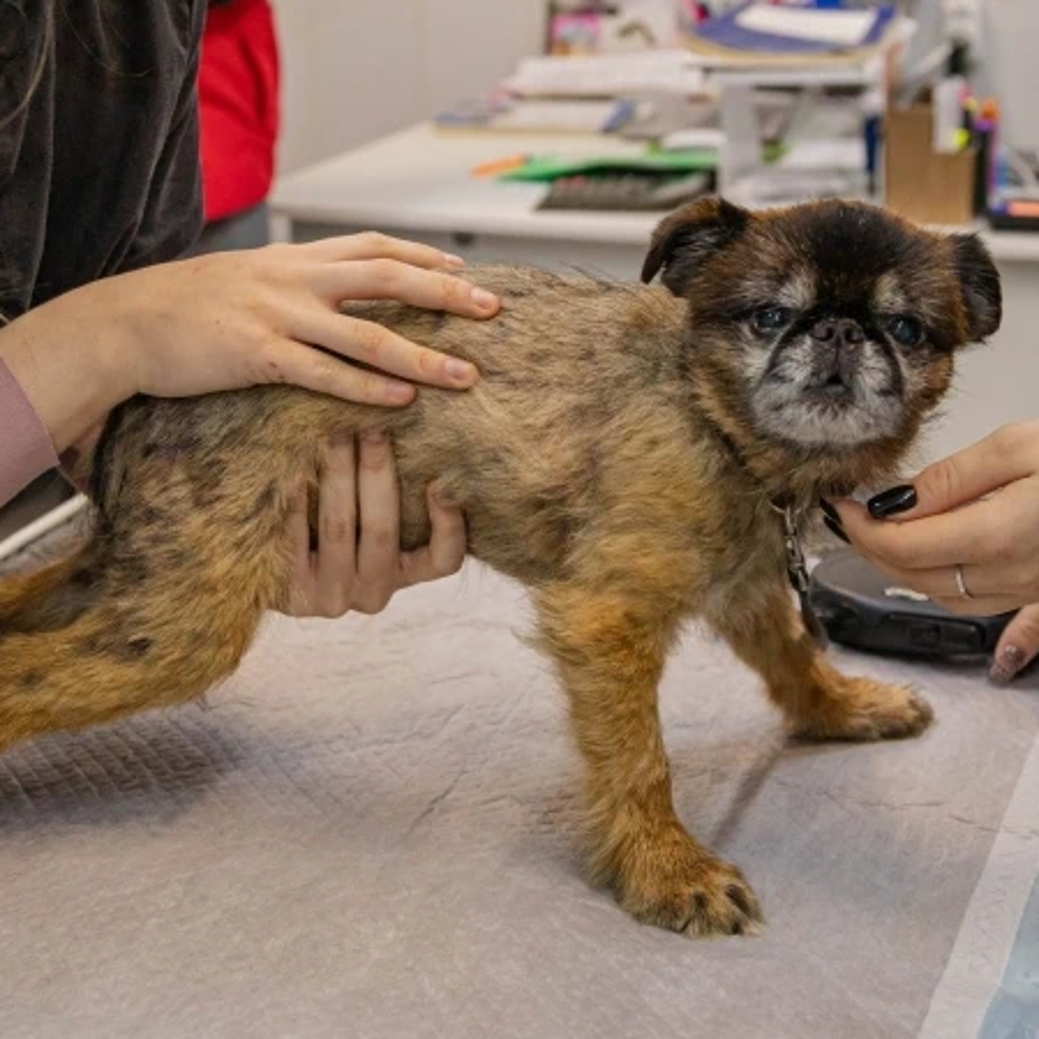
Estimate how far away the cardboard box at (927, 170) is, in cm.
308.4
